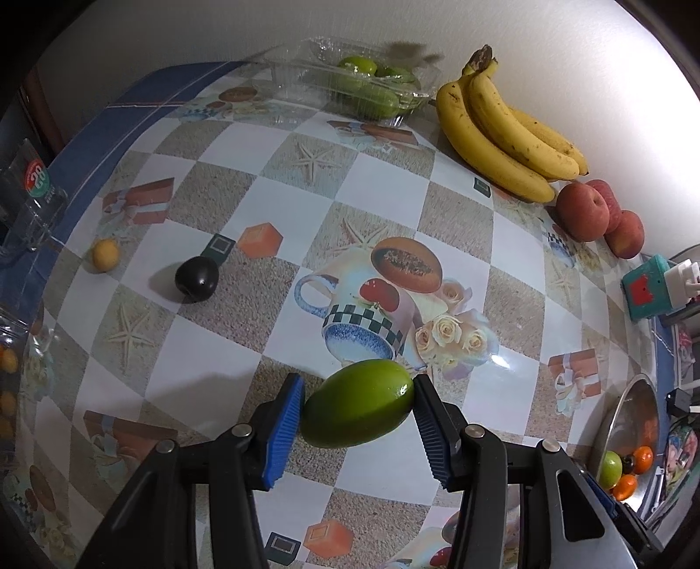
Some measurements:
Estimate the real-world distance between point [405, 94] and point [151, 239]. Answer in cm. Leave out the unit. 26.4
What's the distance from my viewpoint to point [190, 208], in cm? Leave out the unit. 17.1
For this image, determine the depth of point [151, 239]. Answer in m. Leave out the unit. 0.159
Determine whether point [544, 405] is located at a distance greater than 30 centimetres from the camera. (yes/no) No
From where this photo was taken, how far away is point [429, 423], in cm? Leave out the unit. 8.9
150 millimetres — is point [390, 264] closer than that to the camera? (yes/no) No
